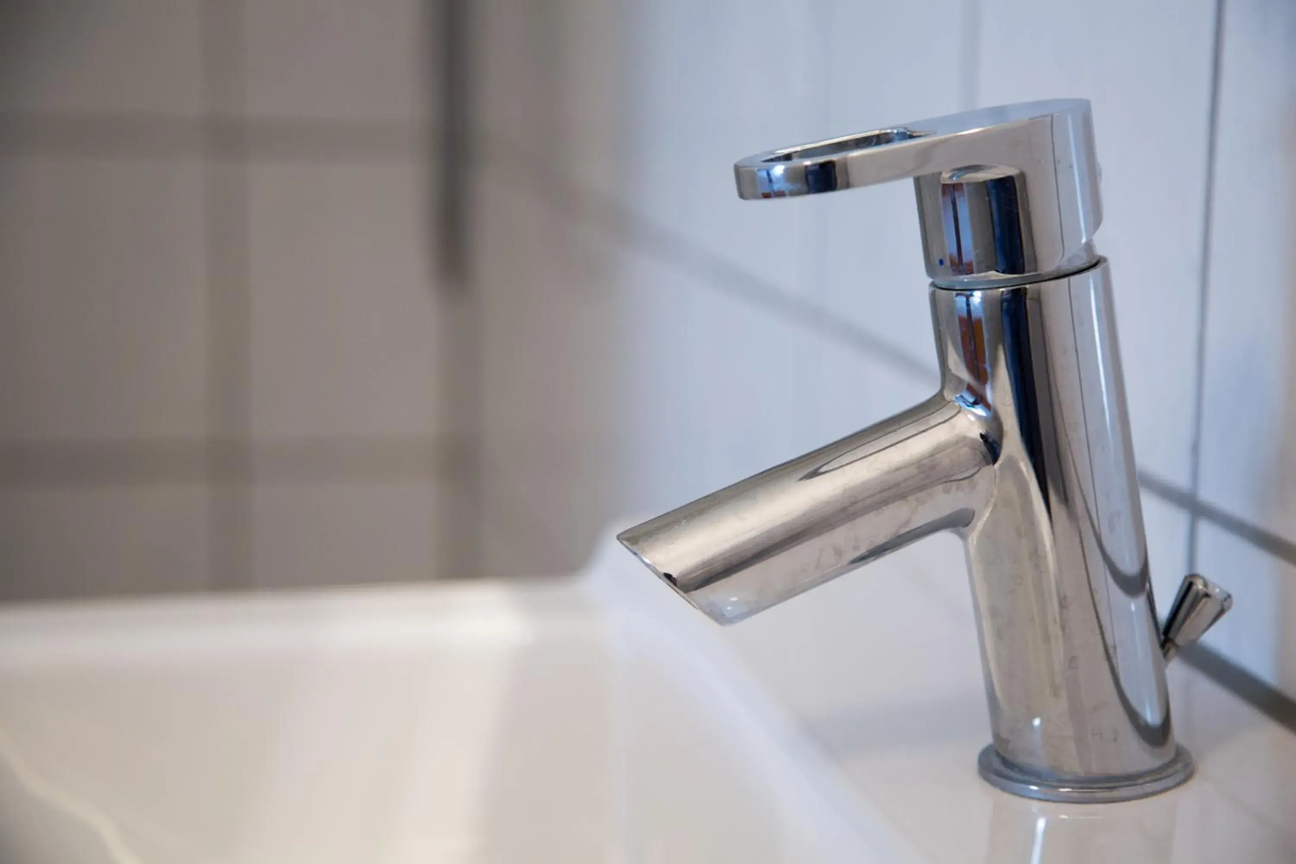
<question>Tell me how far into the scene the single-lever faucet at (983, 457) sits, measured from the camera. Use cm. A rough figure will do.</question>
<answer>Approx. 54 centimetres</answer>
<question>So how far away from us is the faucet base ring in this picture, in cm? A rough figure will do.</question>
<answer>Approx. 56 centimetres</answer>
<question>Measure the faucet spout at (824, 512) to the single-lever faucet at (983, 457), straight line. Use cm. A rough figure will do.</question>
<answer>Approx. 4 centimetres</answer>
